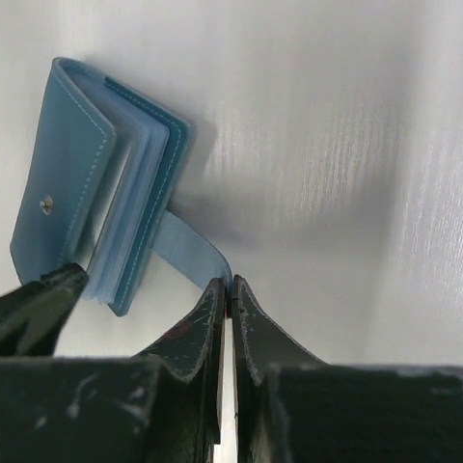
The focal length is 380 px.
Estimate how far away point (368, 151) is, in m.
0.14
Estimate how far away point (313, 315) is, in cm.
15.9
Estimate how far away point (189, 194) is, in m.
0.17
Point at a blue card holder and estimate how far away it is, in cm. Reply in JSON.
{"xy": [110, 149], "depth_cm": 14.0}
